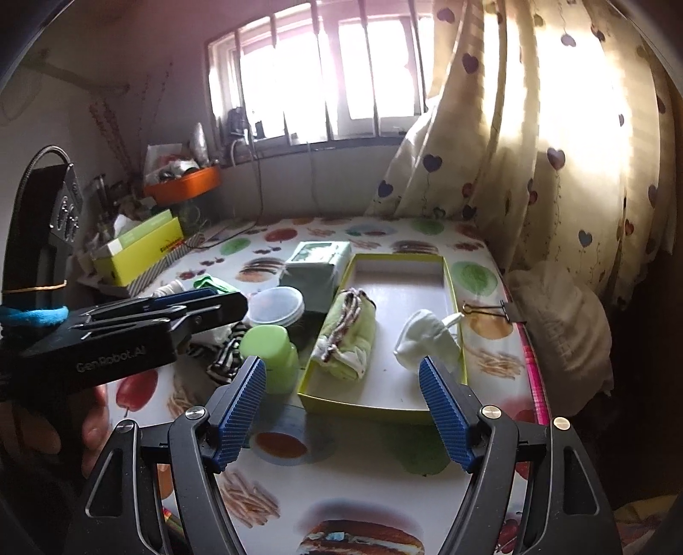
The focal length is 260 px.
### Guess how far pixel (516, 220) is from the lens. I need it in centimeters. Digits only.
55.9

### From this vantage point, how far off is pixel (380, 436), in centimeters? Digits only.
21.2

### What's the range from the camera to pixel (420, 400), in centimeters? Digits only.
23.6

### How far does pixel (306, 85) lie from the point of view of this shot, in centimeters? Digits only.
62.5

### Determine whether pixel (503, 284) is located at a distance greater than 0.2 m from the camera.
Yep

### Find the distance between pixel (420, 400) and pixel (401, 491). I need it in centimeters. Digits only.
9.5

